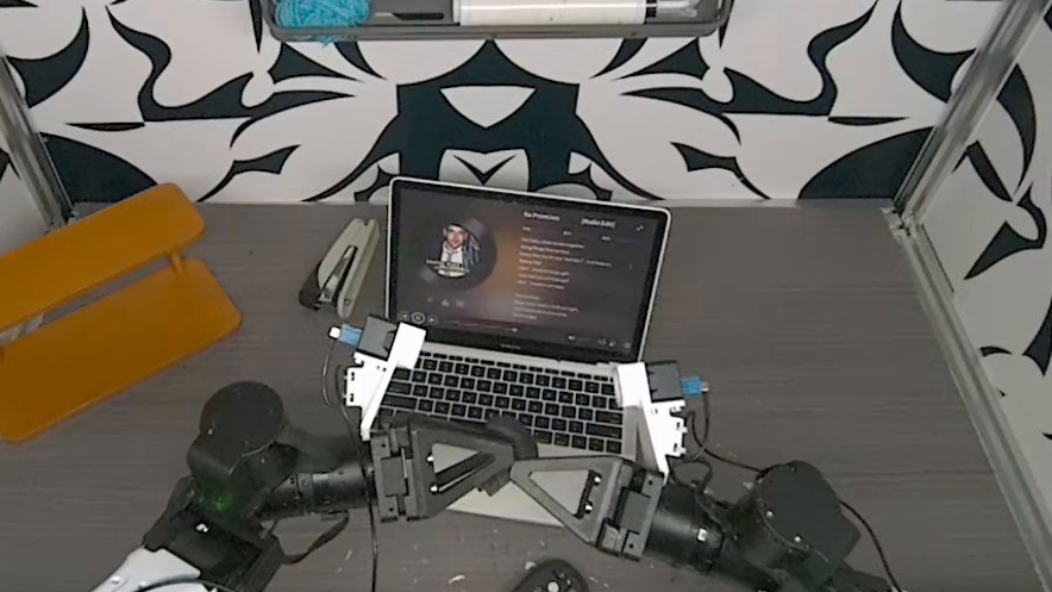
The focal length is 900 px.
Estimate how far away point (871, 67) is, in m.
1.100
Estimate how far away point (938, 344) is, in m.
1.087
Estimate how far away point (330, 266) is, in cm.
111.8
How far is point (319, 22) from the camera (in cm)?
92.2
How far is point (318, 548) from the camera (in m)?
0.681
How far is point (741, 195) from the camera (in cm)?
125.7
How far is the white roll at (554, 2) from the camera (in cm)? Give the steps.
Actual size ≈ 20.4 cm
Opposite edges: (452, 2), (655, 2)
Size in the image = 655 − 452 = 203 px
Depth = focal length × actual size ÷ size in the image = 900 × 20.4 ÷ 203 = 90.4 cm
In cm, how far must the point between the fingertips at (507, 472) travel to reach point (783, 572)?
20.0
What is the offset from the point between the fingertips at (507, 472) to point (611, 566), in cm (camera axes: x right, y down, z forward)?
12.1, 13.8, 22.7
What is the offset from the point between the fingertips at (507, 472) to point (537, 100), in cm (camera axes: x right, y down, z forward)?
7.3, -37.8, 46.6
